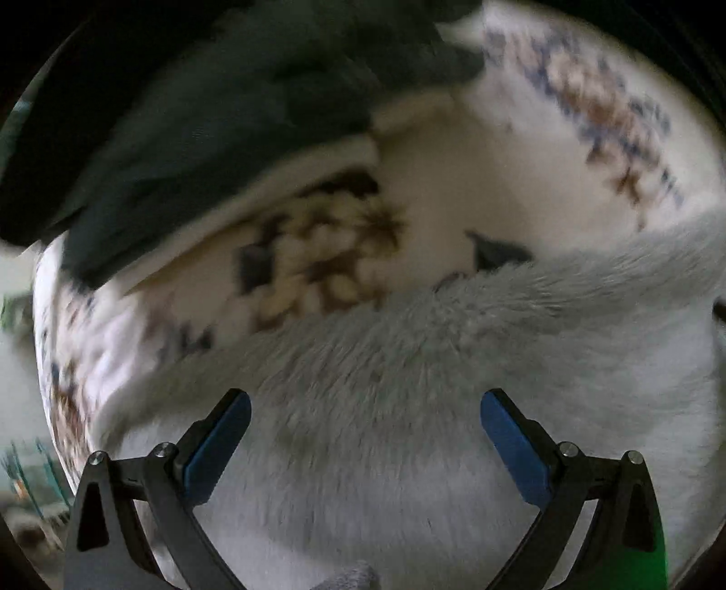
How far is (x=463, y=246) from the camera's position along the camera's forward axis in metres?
0.161

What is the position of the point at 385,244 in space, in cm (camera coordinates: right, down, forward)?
(1.4, -4.0, 17.2)

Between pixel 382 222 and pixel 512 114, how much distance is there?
0.488 ft

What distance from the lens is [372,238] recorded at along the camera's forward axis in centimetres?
17.4

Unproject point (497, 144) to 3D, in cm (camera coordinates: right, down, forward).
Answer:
(9.8, -12.0, 16.2)

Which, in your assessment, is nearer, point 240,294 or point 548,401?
point 548,401

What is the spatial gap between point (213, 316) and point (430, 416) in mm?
170

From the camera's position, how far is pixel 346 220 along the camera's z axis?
0.179 m

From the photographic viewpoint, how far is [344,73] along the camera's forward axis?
119mm

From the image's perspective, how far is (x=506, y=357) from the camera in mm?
143

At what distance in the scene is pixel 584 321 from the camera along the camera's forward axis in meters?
0.137

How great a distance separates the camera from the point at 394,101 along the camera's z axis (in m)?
0.153

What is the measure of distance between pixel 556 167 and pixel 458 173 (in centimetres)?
8.2

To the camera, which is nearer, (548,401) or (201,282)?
(548,401)

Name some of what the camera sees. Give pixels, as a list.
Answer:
- dark green cloth (204, 114)

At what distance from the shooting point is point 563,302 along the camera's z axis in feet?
0.457

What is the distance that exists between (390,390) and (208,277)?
0.534 feet
